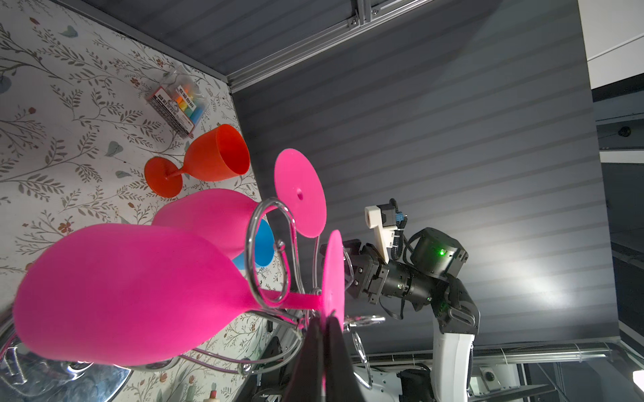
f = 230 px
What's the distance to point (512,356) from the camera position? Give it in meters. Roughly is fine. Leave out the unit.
0.69
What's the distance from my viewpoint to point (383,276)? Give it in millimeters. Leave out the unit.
356
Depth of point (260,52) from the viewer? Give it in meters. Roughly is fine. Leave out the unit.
0.68
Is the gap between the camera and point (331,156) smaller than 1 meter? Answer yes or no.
yes
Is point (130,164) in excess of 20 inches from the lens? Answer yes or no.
no
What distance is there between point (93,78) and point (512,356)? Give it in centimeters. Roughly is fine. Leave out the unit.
118
